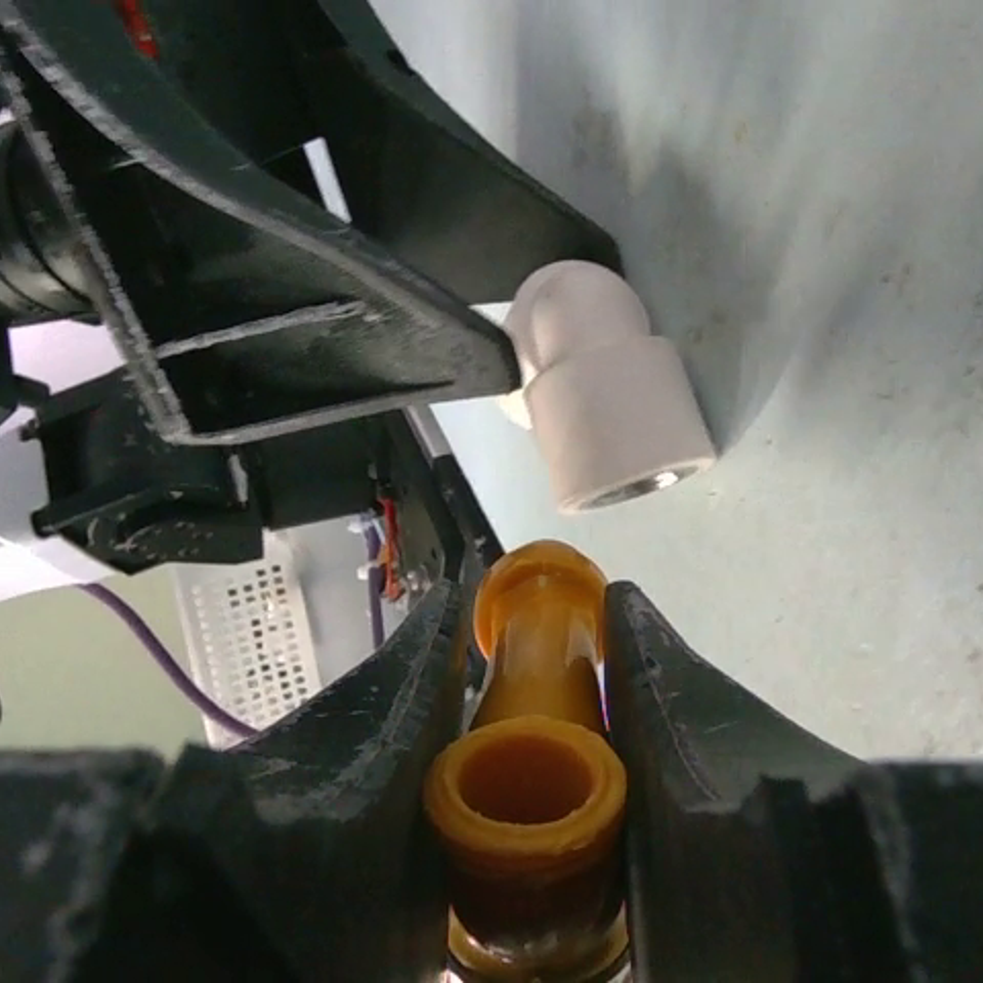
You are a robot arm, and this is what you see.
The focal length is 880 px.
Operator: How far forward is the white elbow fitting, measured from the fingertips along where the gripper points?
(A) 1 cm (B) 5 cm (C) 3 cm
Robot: (B)
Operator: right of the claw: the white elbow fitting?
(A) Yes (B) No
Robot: (A)
